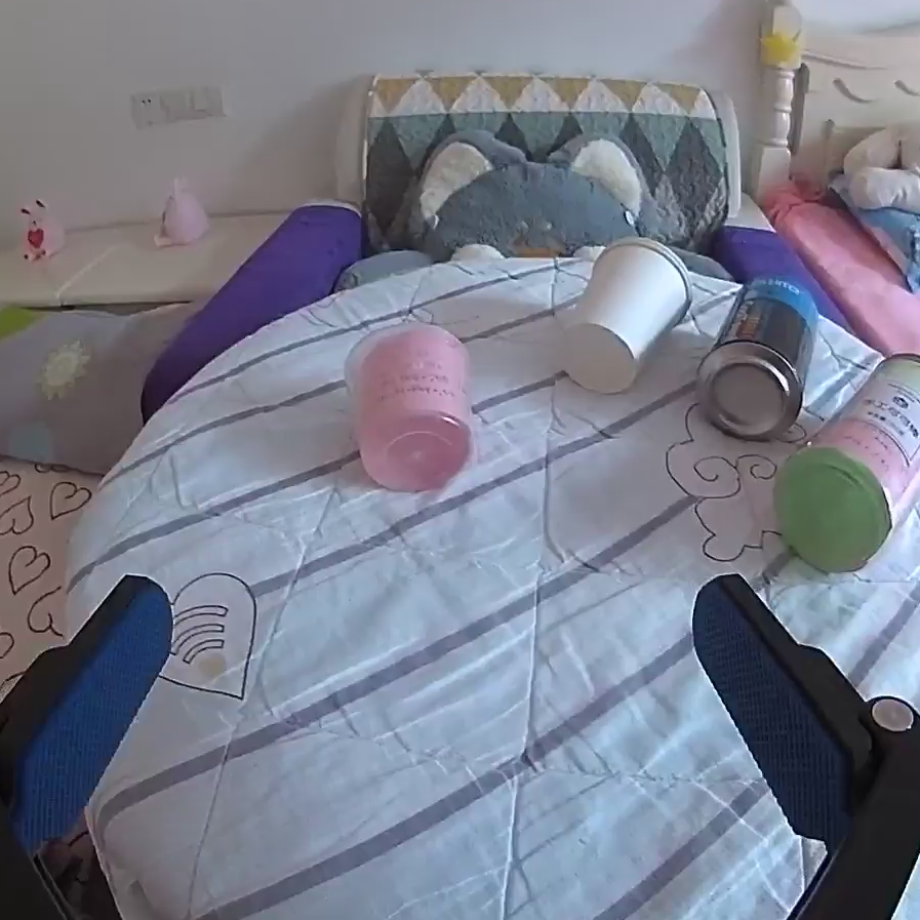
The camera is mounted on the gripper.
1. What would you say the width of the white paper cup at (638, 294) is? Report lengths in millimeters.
54 millimeters or so.
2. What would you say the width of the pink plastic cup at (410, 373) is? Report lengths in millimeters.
58 millimeters or so.
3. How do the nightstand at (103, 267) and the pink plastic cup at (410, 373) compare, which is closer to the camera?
That's the pink plastic cup.
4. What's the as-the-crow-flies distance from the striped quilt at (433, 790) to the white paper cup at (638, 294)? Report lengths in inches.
Estimated: 11.8 inches.
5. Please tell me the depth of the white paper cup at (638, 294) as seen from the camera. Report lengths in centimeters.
Depth: 37.1 centimeters.
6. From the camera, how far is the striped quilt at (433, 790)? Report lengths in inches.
7.5 inches from the camera.
